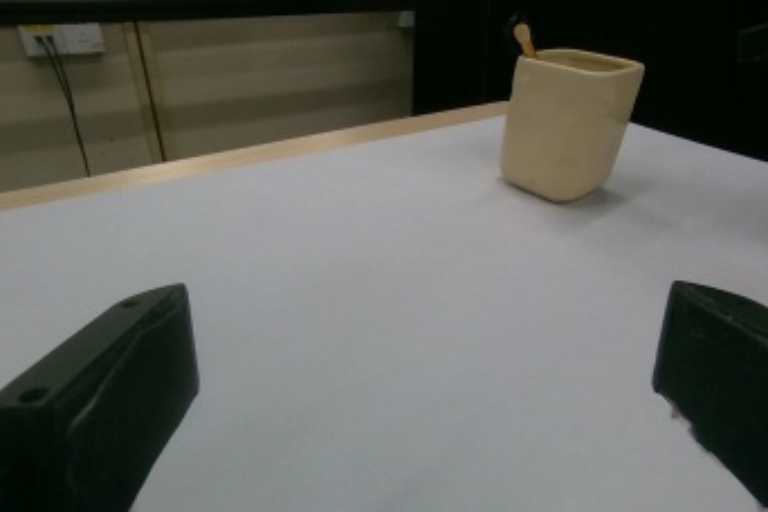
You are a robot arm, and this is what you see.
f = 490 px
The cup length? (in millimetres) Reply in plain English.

138mm.

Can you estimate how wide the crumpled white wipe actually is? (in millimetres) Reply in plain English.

I don't see the crumpled white wipe anywhere in the frame.

